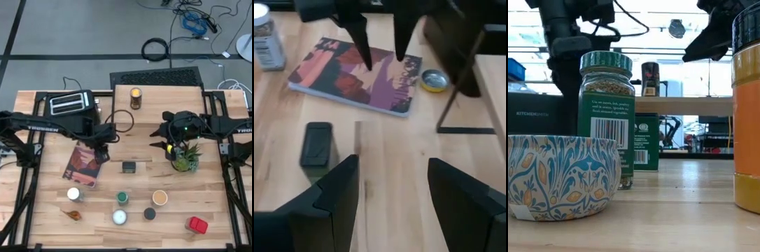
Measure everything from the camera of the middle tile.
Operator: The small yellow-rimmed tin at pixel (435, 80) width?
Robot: ~5.4 centimetres
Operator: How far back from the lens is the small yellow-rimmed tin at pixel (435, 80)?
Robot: ~42.1 centimetres
